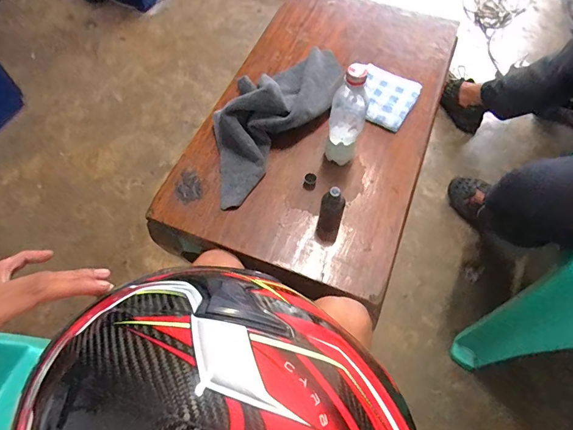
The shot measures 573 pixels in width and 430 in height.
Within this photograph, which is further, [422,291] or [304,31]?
[422,291]

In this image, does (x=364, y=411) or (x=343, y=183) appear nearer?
(x=364, y=411)

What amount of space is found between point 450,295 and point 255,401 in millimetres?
978

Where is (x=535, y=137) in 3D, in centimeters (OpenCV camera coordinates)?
(84.3, -26.3, 127.8)

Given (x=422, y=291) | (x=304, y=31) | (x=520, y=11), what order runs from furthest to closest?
(x=520, y=11)
(x=422, y=291)
(x=304, y=31)

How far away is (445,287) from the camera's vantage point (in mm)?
1077

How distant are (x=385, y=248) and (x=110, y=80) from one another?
1324mm

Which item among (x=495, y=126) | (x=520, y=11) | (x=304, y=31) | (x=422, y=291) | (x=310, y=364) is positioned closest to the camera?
(x=310, y=364)

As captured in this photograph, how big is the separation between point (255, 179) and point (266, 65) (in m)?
0.282

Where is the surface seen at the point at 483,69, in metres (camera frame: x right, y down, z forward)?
(0.740, -0.544, 1.416)

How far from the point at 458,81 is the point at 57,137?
145.6 centimetres

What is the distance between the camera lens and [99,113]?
1365mm

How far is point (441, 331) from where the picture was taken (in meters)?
1.026

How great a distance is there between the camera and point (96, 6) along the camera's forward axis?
62.44 inches

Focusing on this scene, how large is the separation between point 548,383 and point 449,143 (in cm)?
79.2

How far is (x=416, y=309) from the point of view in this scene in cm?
104.5

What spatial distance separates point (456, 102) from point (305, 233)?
40.37 inches

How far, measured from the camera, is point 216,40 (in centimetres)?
154.9

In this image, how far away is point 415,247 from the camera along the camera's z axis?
1.154 m

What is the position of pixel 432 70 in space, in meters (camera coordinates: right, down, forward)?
(0.301, -0.297, 0.775)

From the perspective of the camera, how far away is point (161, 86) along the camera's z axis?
142.2 cm

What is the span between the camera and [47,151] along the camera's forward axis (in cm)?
130.0

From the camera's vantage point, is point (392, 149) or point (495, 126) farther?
point (495, 126)
